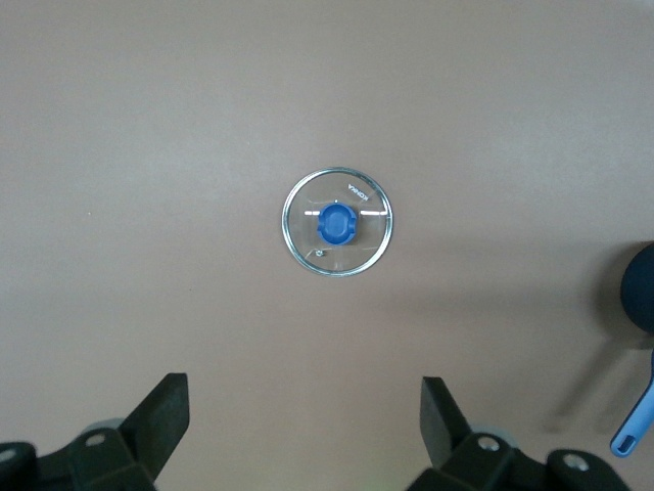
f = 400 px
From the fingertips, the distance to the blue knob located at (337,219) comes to 417 mm.
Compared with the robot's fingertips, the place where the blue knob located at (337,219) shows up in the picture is higher.
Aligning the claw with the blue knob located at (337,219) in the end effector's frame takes 20 mm to the right and 70 mm up.
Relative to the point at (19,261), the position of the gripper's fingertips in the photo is lower.
